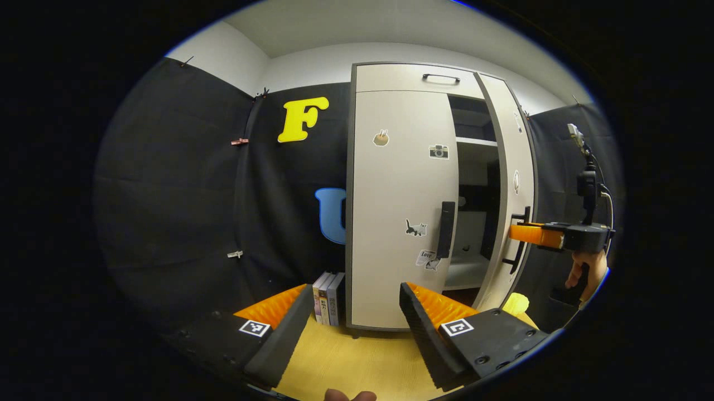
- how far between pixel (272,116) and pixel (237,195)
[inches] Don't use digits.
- twenty-two inches
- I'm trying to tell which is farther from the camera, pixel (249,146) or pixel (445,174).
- pixel (249,146)
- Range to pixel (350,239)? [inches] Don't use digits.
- seventeen inches
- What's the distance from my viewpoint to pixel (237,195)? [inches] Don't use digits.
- thirty-three inches
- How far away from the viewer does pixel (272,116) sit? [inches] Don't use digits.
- thirty-three inches
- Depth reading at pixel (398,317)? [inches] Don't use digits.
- sixteen inches
